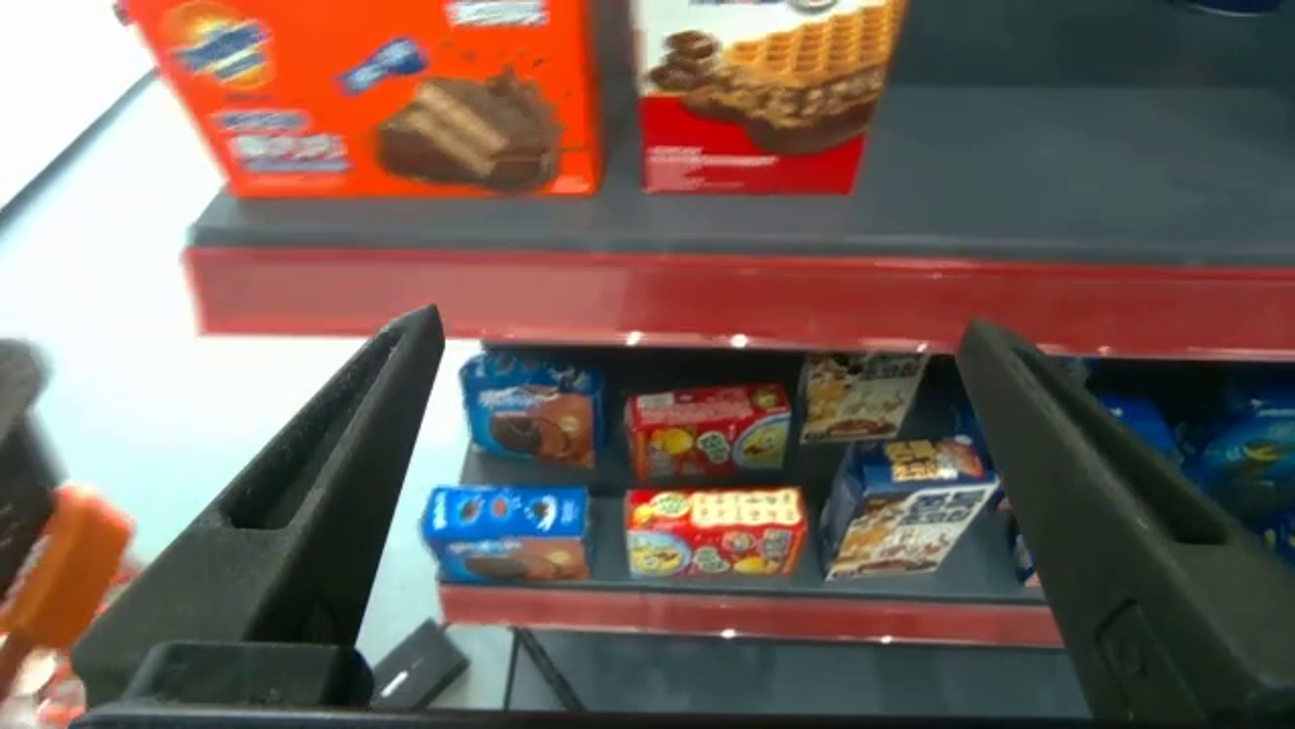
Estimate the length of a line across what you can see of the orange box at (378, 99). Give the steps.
Actual size ≈ 16.9 cm
Edge pixels: (181, 99), (593, 99)
Apparent size = 593 − 181 = 412 px
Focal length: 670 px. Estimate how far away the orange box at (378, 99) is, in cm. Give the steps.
Depth = focal length × actual size ÷ apparent size = 670 × 16.9 ÷ 412 = 27.5 cm
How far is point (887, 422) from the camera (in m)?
0.62
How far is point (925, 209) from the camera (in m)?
0.30
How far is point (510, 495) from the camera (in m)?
0.55
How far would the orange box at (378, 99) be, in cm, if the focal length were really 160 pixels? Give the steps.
Depth = focal length × actual size ÷ apparent size = 160 × 16.9 ÷ 412 = 6.6 cm
